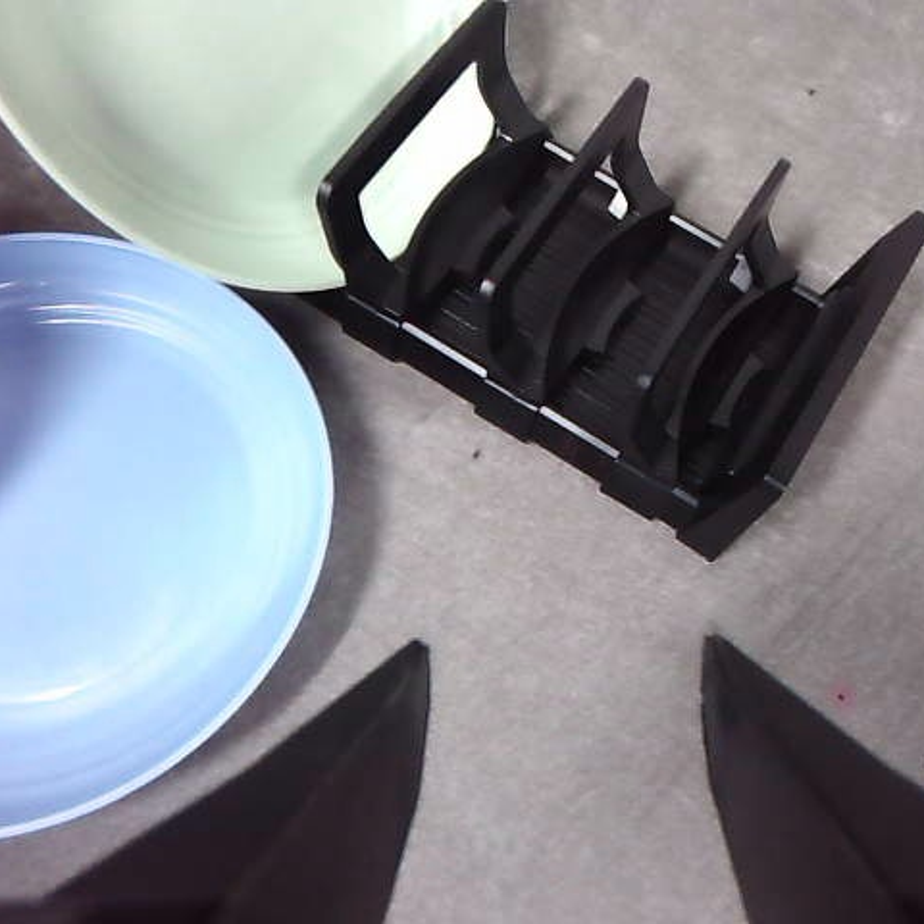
> Give the depth of the blue plate seen at [87, 520] relative to the camera. Report lengths in mm. Leave out the unit.
298
> Determine whether the blue plate seen at [87, 520] is positioned to the right of the gripper in the frame. Return a boolean.
false
